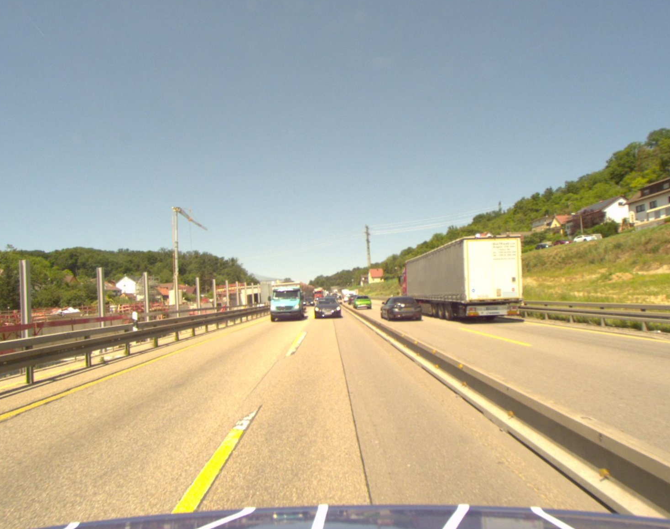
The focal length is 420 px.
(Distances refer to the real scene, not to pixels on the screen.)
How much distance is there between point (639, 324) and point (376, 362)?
9949mm

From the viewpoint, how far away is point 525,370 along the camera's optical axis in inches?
326

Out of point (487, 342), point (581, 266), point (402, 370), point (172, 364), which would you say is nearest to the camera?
point (402, 370)

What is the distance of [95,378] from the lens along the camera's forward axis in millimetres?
8923

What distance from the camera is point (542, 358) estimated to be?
976 centimetres

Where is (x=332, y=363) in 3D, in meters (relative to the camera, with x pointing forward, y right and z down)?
(9.78, -0.08, 2.40)

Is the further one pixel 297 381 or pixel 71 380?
pixel 71 380

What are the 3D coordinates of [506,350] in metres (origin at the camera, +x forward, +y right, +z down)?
(11.11, 4.58, 2.34)

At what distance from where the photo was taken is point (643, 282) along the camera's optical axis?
105 ft

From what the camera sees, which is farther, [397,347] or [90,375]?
[397,347]

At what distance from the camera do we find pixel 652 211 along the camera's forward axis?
7818cm

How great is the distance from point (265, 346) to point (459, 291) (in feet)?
34.0

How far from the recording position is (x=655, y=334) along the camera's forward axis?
1297cm

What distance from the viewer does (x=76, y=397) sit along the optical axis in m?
7.13

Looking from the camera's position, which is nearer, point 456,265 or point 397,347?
point 397,347

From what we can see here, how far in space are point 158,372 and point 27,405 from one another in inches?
116

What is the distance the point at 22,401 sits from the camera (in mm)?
7010

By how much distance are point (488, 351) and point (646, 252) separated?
54762 mm

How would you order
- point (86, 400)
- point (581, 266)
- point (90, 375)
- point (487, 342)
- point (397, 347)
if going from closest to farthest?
point (86, 400)
point (90, 375)
point (397, 347)
point (487, 342)
point (581, 266)

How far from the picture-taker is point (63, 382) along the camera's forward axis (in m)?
8.52

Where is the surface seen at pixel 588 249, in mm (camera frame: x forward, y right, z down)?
(65323, 38812, -2035)

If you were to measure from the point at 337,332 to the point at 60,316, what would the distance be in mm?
44505

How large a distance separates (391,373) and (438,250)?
51.8 ft
